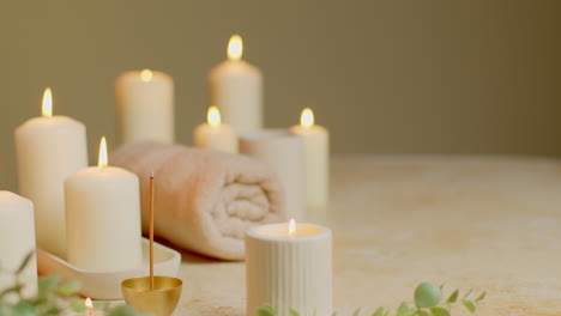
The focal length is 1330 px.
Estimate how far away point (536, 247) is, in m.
1.349
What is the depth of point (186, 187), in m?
1.300
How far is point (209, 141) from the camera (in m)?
1.547
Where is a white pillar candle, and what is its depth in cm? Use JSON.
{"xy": [49, 170], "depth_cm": 126.5}
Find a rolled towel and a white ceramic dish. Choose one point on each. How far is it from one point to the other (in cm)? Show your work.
Rolled towel: at (203, 195), depth ≈ 128.1 cm
White ceramic dish: at (114, 277), depth ≈ 117.1 cm
Gap across the image ≈ 10.0 cm
Depth gap = 128.1 − 117.1 = 11.0 cm
Distance = √(gap across the image² + depth gap²) = √(10.0² + 11.0²) = 14.9 cm
